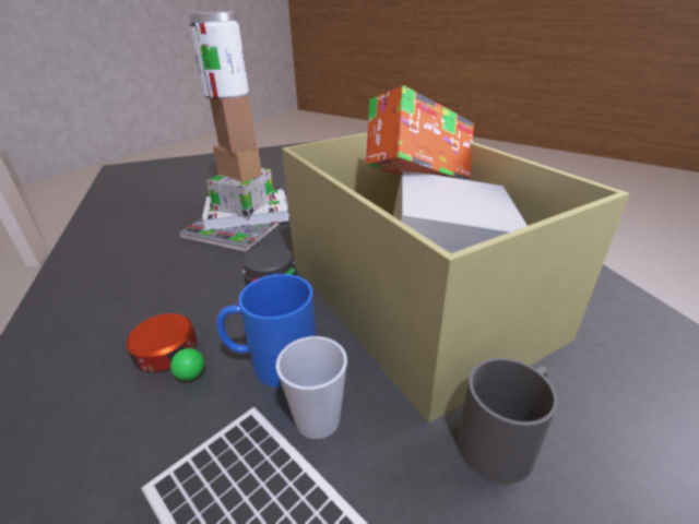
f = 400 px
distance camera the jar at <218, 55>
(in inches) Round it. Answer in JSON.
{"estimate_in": 28}
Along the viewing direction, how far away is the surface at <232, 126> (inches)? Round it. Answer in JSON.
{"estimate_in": 30}
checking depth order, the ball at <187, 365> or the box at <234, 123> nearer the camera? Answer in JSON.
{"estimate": "ball"}
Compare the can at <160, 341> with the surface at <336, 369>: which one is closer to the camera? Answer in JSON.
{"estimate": "surface at <336, 369>"}
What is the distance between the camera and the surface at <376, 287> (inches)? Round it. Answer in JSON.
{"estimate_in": 19}
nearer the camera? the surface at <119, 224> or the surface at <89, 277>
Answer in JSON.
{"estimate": "surface at <89, 277>"}
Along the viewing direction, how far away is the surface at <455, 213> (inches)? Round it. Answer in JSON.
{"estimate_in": 18}
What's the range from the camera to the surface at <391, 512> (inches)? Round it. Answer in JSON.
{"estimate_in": 15}
